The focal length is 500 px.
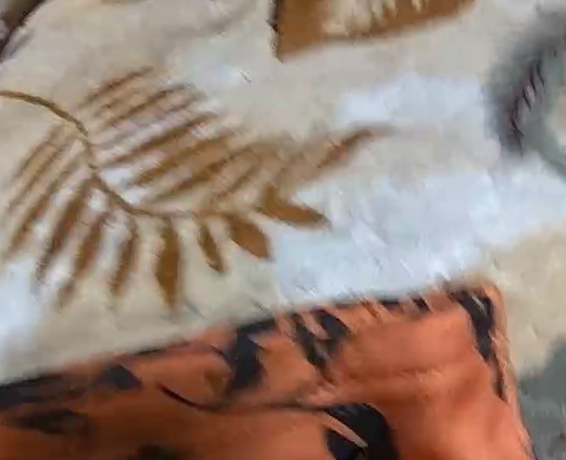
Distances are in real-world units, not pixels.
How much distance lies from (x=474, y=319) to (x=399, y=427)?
4.0 centimetres

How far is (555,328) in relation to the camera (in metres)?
0.149

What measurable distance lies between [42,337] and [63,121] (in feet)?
0.402

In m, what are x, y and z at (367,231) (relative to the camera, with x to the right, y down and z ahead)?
(0.029, 0.000, 0.174)

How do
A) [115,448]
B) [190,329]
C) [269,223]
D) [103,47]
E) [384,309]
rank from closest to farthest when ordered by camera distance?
[115,448] → [384,309] → [190,329] → [269,223] → [103,47]

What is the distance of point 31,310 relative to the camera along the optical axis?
16.8 cm

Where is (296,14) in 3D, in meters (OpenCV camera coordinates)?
(0.009, -0.126, 0.272)

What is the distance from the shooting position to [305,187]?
7.49 inches

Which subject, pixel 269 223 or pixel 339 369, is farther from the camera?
pixel 269 223

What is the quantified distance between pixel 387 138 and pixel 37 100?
0.181 metres

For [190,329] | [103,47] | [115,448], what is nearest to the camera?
[115,448]

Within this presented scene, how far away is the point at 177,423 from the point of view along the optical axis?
0.119m

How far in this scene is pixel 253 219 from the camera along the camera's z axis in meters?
0.184

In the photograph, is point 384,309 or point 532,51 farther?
point 532,51

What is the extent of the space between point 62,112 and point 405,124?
6.65 inches

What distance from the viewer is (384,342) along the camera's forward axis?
0.128 m

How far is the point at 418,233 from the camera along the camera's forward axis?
17.2cm

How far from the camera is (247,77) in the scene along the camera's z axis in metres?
0.241

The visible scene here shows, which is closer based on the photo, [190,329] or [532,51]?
[190,329]

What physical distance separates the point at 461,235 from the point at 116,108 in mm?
170

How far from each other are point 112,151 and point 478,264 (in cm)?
15.9

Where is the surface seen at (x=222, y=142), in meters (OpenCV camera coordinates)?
(-0.025, -0.038, 0.213)

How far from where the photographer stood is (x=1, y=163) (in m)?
0.223
